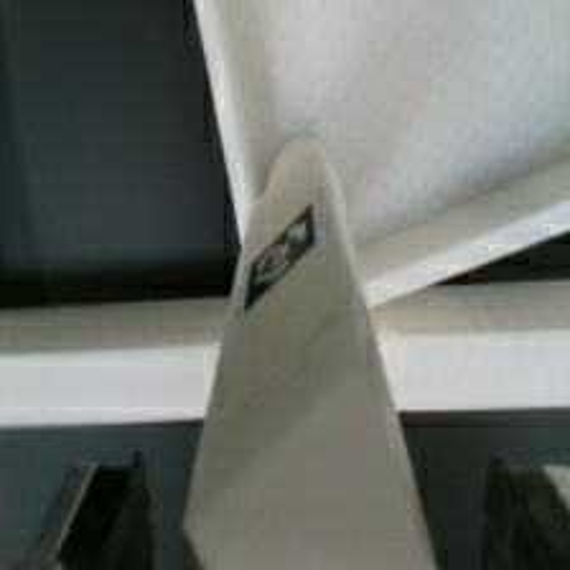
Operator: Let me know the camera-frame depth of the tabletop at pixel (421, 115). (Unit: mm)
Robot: 174
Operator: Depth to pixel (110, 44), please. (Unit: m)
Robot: 0.173
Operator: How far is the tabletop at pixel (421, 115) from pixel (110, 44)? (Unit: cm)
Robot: 13.5
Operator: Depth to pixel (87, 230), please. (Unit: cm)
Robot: 19.1
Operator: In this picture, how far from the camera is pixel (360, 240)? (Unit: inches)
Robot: 7.4
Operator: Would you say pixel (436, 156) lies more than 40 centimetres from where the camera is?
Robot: no
